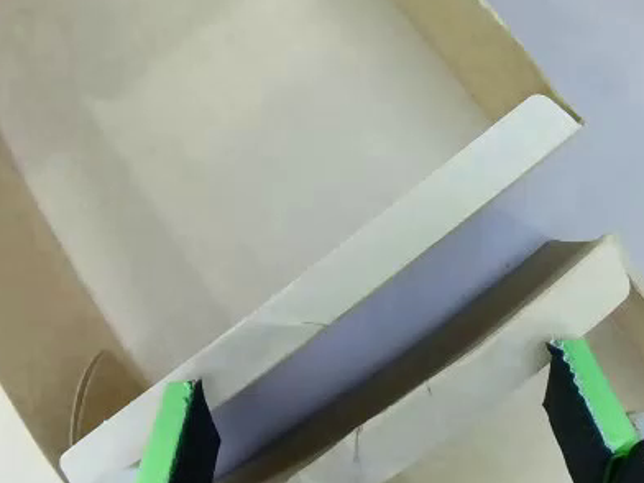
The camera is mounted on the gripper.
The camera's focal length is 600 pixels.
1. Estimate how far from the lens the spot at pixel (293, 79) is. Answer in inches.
9.6 in.
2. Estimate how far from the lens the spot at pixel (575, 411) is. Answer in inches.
4.6 in.
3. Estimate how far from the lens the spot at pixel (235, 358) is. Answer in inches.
6.0 in.
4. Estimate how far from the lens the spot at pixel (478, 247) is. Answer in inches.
9.1 in.
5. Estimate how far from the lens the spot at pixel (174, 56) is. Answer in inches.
9.9 in.
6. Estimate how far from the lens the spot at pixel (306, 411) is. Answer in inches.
9.4 in.
